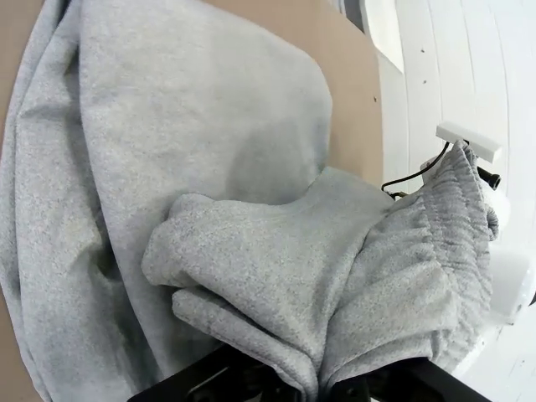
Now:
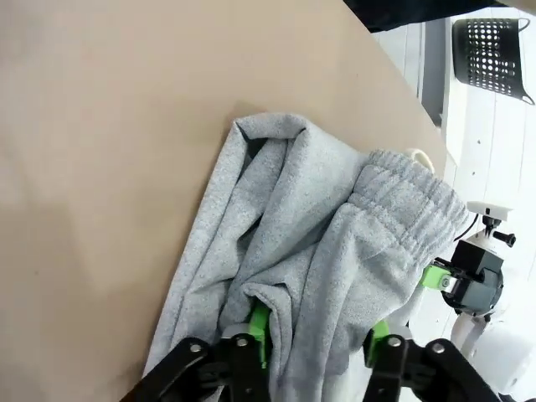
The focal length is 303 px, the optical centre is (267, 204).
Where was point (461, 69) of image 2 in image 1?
out of view
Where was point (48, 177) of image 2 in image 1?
out of view
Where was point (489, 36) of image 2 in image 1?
out of view
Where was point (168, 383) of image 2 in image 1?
on the gripper
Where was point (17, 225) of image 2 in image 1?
out of view
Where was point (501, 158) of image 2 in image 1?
[449, 61]
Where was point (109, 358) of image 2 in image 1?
out of view
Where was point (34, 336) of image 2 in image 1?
out of view
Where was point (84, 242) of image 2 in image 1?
out of view
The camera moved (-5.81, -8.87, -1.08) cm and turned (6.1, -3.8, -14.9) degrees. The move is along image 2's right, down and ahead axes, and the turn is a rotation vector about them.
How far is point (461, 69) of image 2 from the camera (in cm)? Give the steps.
Match in image 1: out of view, so can't triangulate
Depth by eye ≈ 62.0 cm
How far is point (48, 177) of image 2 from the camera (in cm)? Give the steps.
Match in image 1: out of view, so can't triangulate
Depth by eye ≈ 7.3 cm
